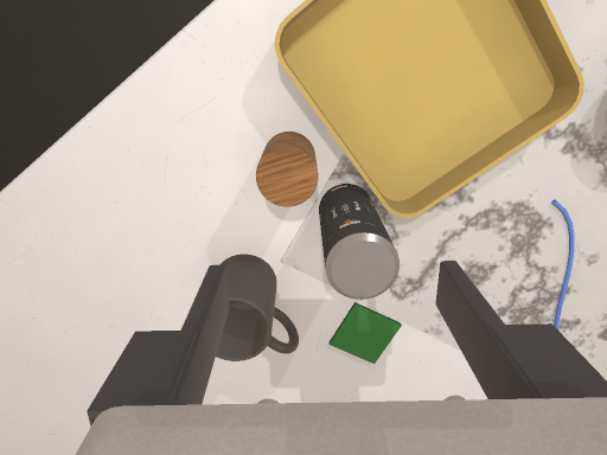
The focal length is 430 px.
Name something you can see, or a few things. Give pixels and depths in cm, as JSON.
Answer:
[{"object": "mug", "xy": [247, 320], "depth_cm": 44.6}, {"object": "can", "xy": [356, 244], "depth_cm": 29.4}, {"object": "tile", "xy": [364, 333], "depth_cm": 47.7}, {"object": "tray", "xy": [429, 87], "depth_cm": 38.1}, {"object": "cylinder", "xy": [287, 170], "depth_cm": 33.9}]

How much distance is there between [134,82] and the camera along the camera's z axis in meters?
0.383

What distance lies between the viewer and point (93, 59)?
96.6 cm

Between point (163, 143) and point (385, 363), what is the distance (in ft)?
1.124

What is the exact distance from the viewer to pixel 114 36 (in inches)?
37.34

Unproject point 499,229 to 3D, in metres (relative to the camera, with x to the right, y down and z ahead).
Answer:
(0.200, 0.002, 0.435)

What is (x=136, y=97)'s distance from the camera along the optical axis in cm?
38.8

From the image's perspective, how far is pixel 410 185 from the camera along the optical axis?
415mm

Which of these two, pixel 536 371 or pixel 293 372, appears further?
pixel 293 372

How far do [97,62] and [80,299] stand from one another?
71.2 centimetres

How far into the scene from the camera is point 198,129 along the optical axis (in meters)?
0.399

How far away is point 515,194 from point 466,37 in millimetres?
158

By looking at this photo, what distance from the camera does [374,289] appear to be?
0.307 m

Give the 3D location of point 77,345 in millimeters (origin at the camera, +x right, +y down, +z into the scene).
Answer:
(-257, 134, 487)

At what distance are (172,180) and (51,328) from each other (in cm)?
23.0

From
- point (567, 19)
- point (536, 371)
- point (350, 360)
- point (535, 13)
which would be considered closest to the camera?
point (536, 371)

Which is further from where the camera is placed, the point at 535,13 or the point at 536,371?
the point at 535,13

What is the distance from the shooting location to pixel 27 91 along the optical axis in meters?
0.991
